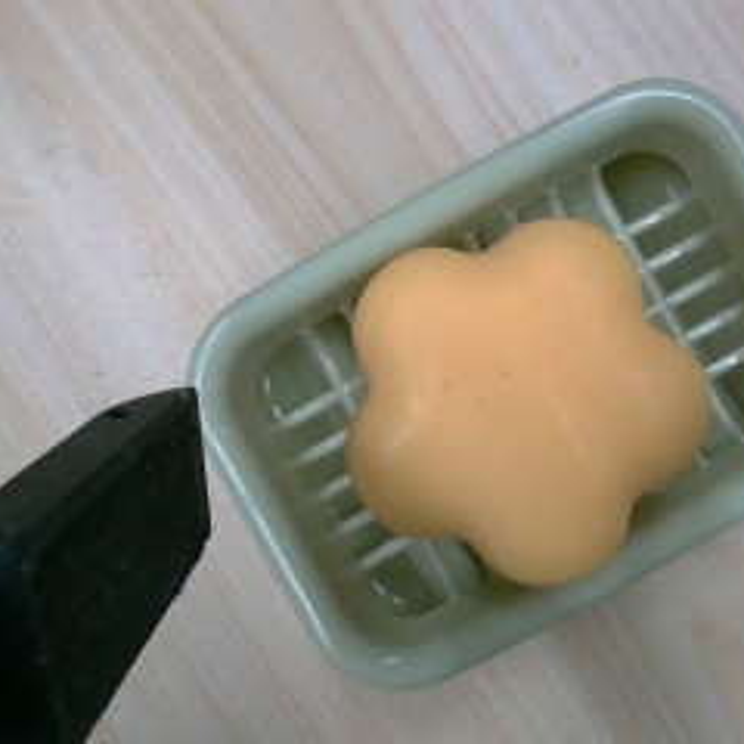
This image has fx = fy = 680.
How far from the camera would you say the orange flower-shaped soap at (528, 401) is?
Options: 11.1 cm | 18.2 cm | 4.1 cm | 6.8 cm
11.1 cm

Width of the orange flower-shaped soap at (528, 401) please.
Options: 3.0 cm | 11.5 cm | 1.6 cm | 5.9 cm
5.9 cm

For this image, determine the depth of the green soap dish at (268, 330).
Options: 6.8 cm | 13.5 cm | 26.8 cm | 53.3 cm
13.5 cm

